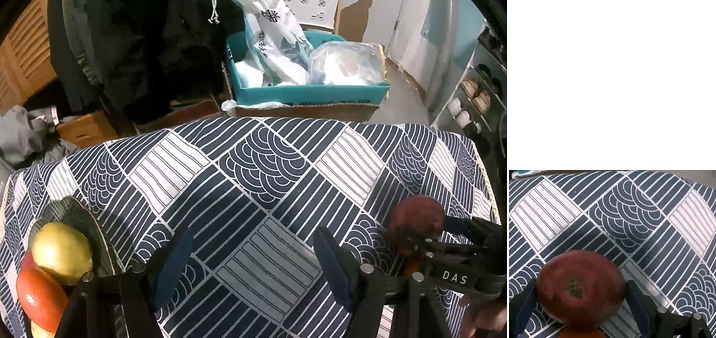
(1) Ranking the red apple at pixel (579, 287) and pixel (658, 284) by distance from the camera, which comes out farther?
Solution: pixel (658, 284)
(2) Range to the patterned tablecloth at pixel (631, 214) (meters)?
Solution: 0.157
(3) distance camera pixel (547, 187)
(Unit: meters)
Solution: 0.141
(4) From this vantage point, how far off is pixel (560, 283) (meters)?
Solution: 0.084
(5) Depth estimate for pixel (662, 184), please. (Unit: meters)
Solution: 0.160
